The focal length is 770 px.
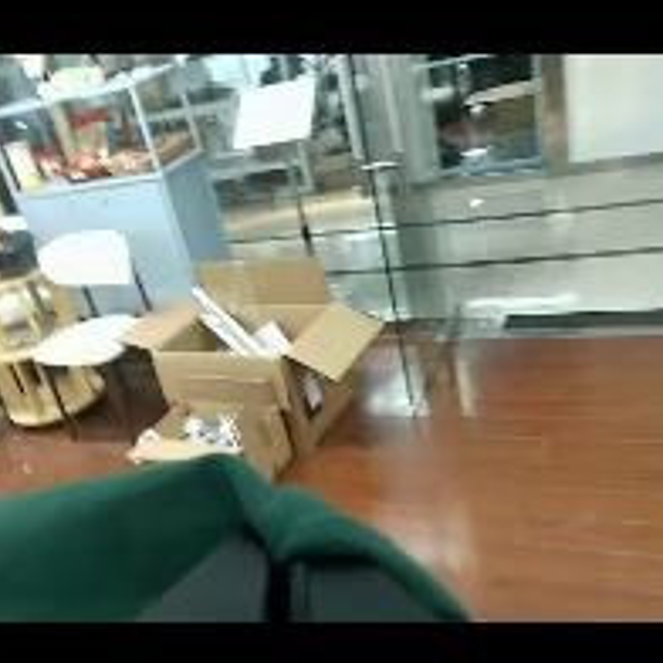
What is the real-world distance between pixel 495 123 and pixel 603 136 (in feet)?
1.415

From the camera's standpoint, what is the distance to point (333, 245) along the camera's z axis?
12.140ft

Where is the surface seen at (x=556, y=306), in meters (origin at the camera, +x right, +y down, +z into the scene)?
(1.019, -0.112, 3.629)

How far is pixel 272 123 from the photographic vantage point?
10.751 ft

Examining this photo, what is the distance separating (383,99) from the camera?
3380mm

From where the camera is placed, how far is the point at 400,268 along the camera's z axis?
368.4cm

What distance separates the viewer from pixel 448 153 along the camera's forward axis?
3.502 meters

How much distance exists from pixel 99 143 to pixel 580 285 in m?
2.441

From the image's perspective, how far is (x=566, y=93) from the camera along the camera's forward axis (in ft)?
10.696

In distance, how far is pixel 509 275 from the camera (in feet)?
11.956

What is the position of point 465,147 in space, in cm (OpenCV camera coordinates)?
(57.5, -79.6, 347.4)

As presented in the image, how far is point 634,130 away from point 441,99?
774 mm

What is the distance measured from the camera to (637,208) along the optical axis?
3357 millimetres

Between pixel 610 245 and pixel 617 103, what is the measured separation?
1.911ft

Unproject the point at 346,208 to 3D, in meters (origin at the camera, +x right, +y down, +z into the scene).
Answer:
(0.067, -0.562, 3.596)

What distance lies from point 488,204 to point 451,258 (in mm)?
302

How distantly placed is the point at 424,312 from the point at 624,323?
0.877m

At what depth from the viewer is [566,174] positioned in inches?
133.57
